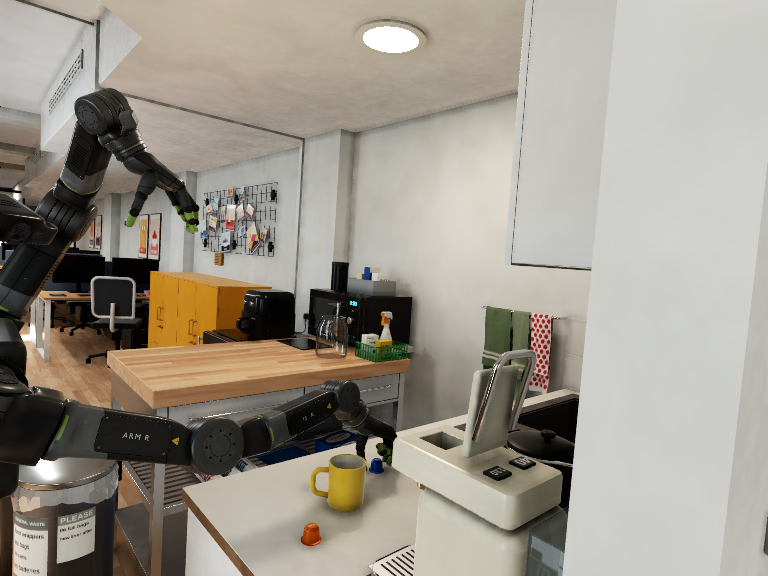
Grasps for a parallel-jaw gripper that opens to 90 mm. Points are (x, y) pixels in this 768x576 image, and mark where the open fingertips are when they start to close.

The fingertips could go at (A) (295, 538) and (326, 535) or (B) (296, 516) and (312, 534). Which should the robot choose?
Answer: A

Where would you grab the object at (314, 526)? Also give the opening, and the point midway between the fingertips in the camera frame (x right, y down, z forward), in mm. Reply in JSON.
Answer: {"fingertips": [[291, 540], [330, 535]], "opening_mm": 71, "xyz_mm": [-129, 445, 848]}

